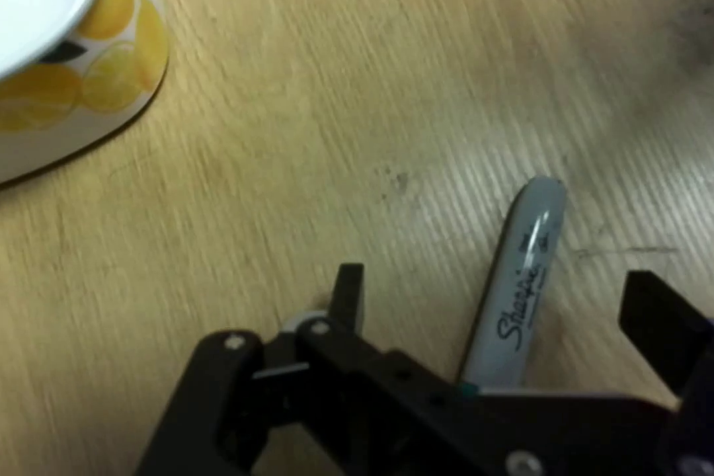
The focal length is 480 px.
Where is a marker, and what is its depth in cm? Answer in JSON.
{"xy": [498, 351], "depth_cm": 17.9}
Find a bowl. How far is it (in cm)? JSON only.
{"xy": [61, 81], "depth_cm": 16.0}
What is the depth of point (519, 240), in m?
0.19
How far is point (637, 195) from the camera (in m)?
0.21
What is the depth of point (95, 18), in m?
0.15
